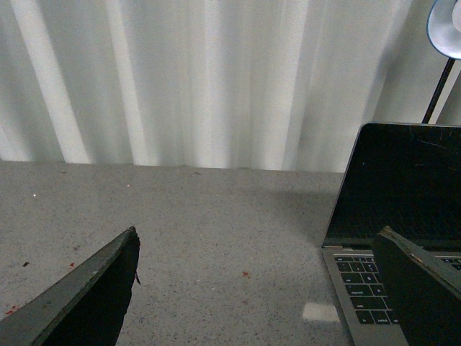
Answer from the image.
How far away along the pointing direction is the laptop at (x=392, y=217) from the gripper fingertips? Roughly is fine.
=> The laptop at (x=392, y=217) is 9 in ahead.
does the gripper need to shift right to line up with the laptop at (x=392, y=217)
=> Yes.
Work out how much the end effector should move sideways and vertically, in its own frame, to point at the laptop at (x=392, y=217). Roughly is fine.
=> It's 8 in right and 7 in down in the gripper's frame.
